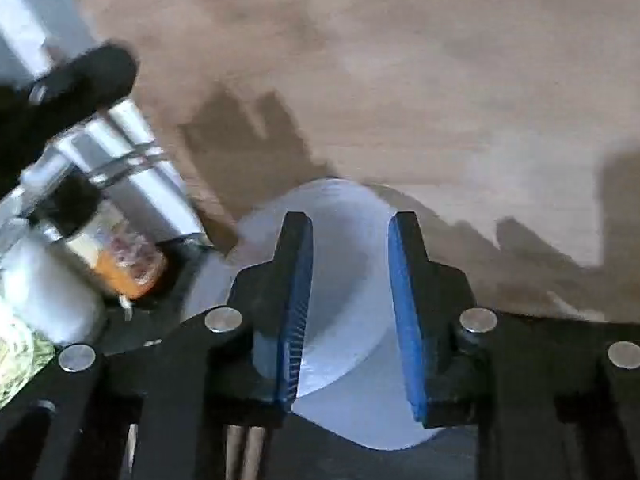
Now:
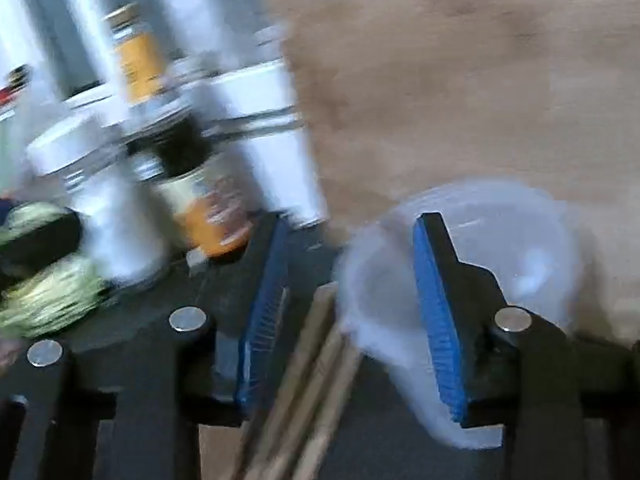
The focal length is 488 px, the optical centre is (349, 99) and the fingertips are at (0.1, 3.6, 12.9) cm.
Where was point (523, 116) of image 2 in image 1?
[339, 107]
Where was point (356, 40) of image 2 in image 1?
[171, 64]
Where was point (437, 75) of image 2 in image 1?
[246, 83]
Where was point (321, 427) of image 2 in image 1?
[250, 453]
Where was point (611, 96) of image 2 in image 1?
[421, 69]
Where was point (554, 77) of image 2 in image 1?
[351, 62]
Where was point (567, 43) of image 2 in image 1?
[350, 26]
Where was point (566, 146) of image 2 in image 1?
[391, 131]
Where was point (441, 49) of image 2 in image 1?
[238, 56]
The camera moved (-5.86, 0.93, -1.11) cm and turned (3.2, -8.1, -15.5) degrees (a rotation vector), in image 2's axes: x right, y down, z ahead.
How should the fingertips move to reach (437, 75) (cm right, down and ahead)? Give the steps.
In image 1: (246, 83)
Lens distortion: small
Corrected for the turn = (246, 83) rotated by (-3.2, 8.1, 15.5) degrees = (320, 93)
Shift in x = 320 - 437 = -117 px
Pixels from centre = 320 - 349 = -29 px
Depth = (focal length * move right - pixels from centre * move ahead) / shift = (488 * (-5.86) - (-29) * (-1.11)) / (-117) = (-2859.68 - 32.19) / (-117) = -2891.87 / (-117) = 24.7 cm
Right of the camera = (x - centre x) * depth / focal length = (437 - 349) * 24.7 / 488 = 4.5 cm
Down from the camera = (y - centre y) * depth / focal length = (75 - 99) * 24.7 / 488 = -1.2 cm
Offset = (right, down, depth) - fingertips = (4.5, -1.2, 24.7) - (0.1, 3.6, 12.9) = (4.4, -4.8, 11.8) cm
If I closed now, would that point be between the fingertips? no
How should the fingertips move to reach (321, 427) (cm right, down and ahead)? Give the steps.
In image 1: (250, 453)
Lens distortion: too large to triangulate
Estimated depth ≈ 22.2 cm
Right of the camera ≈ -1.5 cm
Down from the camera ≈ 17.9 cm
Offset = (right, down, depth) - fingertips = (-1.5, 17.9, 22.2) - (0.1, 3.6, 12.9) = (-1.6, 14.3, 9.3) cm
If I closed now, would that point be between the fingertips? no
